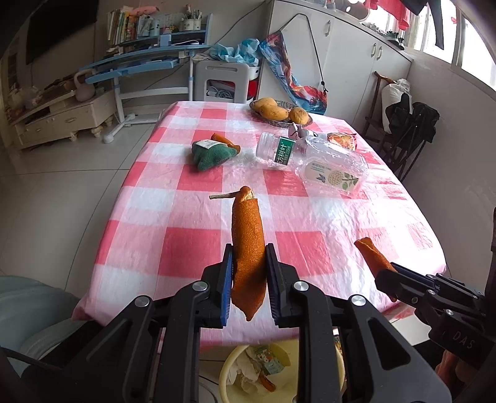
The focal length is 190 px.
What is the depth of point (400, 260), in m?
0.177
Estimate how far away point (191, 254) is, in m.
0.163
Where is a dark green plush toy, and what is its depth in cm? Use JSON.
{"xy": [209, 153], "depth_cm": 23.9}
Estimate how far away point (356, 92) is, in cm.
106.4
